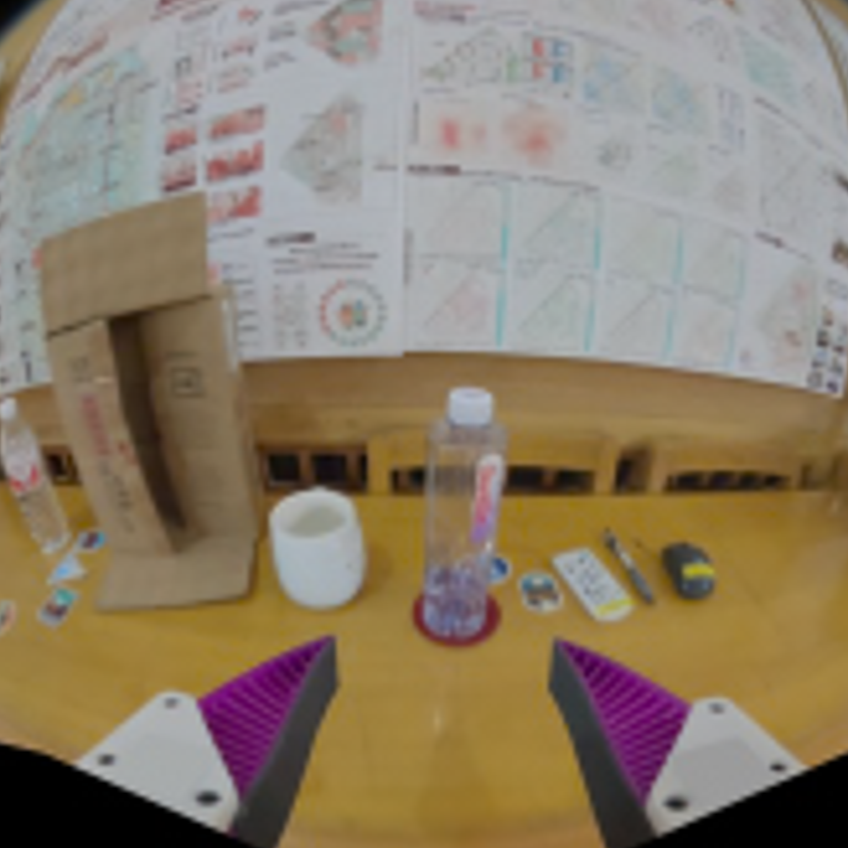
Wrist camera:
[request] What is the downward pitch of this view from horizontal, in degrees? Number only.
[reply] 25
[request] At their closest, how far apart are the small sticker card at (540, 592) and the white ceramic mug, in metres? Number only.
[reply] 0.17
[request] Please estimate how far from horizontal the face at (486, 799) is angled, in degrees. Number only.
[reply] 0
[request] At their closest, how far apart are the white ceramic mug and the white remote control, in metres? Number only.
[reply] 0.21
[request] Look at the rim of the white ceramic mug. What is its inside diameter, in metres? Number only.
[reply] 0.08
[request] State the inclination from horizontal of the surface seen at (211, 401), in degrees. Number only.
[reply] 90
